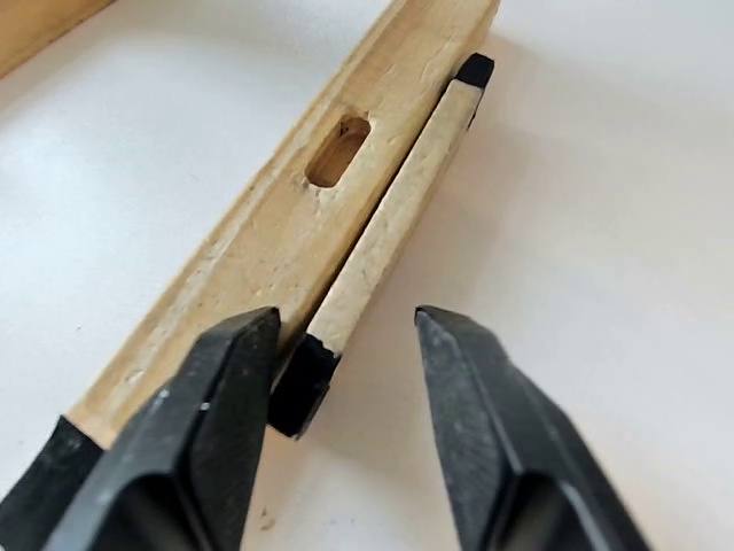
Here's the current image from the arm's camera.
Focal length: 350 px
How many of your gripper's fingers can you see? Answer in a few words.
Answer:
Two fingers
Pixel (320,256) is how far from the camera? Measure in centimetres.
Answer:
10.2 cm
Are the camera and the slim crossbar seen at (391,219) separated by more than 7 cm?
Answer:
yes
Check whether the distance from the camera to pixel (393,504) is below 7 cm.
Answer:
no
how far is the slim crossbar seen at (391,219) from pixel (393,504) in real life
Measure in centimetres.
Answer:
8.0 cm
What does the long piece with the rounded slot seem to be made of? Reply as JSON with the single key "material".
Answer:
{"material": "wood"}
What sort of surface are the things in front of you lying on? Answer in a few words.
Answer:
A plain white surface
